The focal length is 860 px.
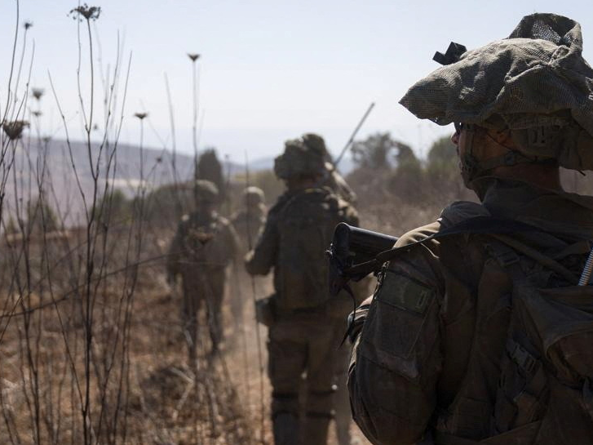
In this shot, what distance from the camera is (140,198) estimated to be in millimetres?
3147

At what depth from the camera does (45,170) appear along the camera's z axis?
328 centimetres

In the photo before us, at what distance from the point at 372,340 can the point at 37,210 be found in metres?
1.59

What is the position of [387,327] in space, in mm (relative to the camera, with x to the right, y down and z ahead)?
(180, 212, 1758)

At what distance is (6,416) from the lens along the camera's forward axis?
10.8ft

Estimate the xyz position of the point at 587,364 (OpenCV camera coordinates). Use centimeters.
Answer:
(52, 26, 160)

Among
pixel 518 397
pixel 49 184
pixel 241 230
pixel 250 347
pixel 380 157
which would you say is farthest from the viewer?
pixel 380 157

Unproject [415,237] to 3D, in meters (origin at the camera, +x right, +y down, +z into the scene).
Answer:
(0.24, 0.03, 1.82)

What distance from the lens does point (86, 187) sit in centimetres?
327

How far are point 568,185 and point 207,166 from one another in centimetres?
388

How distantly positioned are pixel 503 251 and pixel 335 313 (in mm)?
3077

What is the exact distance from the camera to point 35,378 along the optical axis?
9.12 feet

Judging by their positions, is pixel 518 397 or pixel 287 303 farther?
pixel 287 303

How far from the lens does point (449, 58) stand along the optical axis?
2115mm

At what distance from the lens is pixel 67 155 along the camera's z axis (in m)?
3.00

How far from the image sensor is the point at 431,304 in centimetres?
175

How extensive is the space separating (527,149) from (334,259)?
1.49ft

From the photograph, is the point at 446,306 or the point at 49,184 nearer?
the point at 446,306

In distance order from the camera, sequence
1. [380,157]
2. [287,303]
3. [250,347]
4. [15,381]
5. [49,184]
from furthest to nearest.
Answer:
[380,157] → [250,347] → [15,381] → [287,303] → [49,184]

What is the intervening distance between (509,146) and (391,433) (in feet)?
2.15

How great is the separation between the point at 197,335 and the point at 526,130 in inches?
190

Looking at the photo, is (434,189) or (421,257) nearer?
(421,257)

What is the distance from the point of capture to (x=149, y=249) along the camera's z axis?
11119 millimetres
